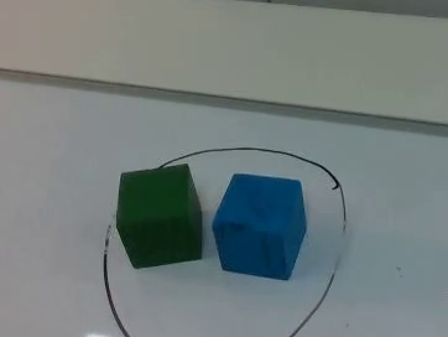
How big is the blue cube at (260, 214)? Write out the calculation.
Physical span ≈ 6.8 cm
Opposite edges: (253, 274), (265, 177)
Apparent span = sqrt((265 - 253)^2 + (274 - 177)^2) = 98 px
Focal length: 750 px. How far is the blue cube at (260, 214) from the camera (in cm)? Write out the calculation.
Distance = focal length * physical span / apparent span = 750 * 6.8 / 98 = 52.0 cm
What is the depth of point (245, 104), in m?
0.669
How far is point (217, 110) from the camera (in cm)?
66.5
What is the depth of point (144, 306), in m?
0.513
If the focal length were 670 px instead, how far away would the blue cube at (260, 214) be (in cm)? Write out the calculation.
Distance = focal length * physical span / apparent span = 670 * 6.8 / 98 = 46.5 cm
